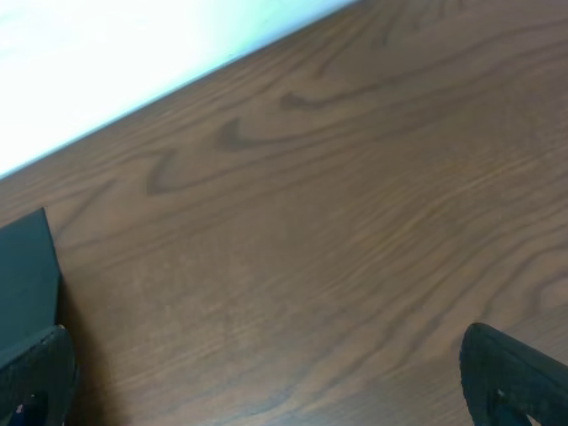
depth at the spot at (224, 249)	39.4 cm.
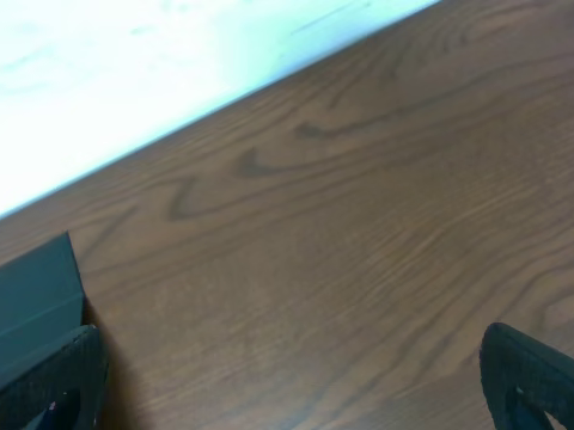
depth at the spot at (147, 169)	45.3 cm.
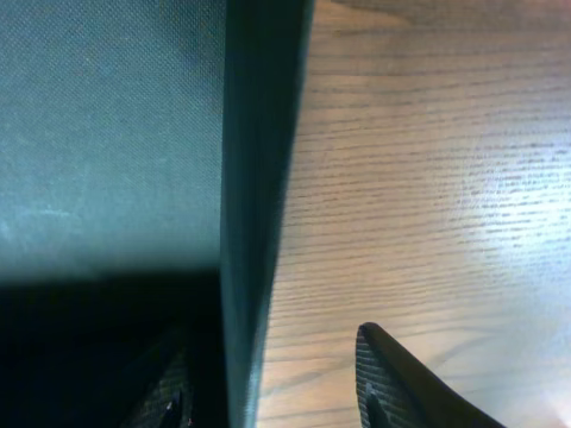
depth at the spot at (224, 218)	15.0 cm.
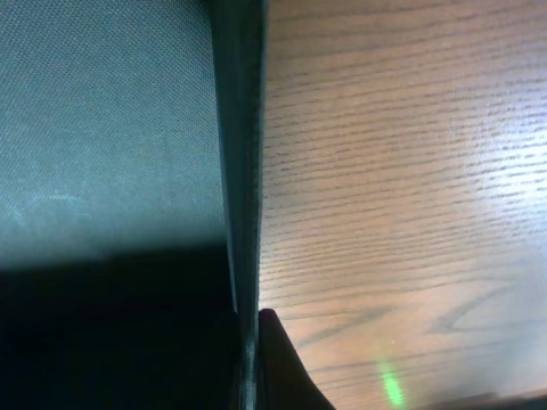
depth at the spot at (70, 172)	13.0 cm.
